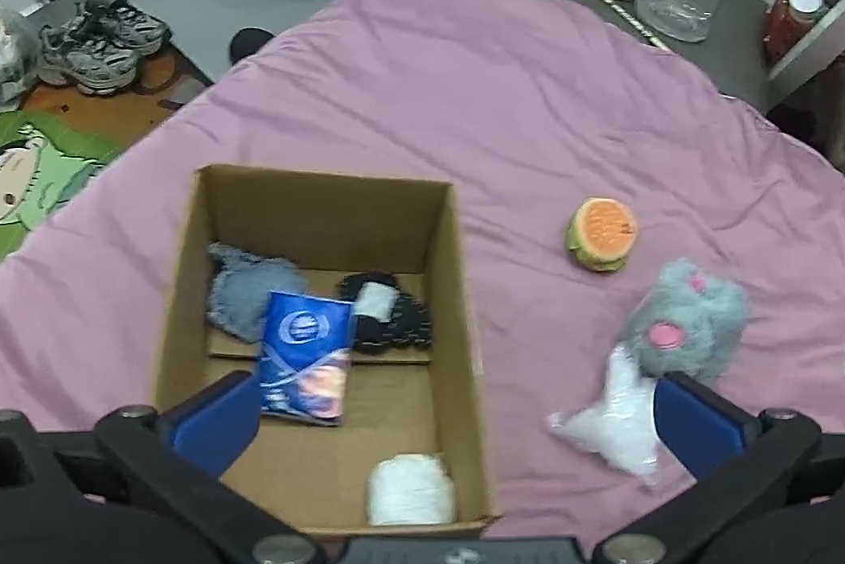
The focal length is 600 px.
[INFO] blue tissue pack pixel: (306, 357)
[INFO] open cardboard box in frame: 1.
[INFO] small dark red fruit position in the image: No small dark red fruit in view.
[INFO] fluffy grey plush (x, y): (688, 321)
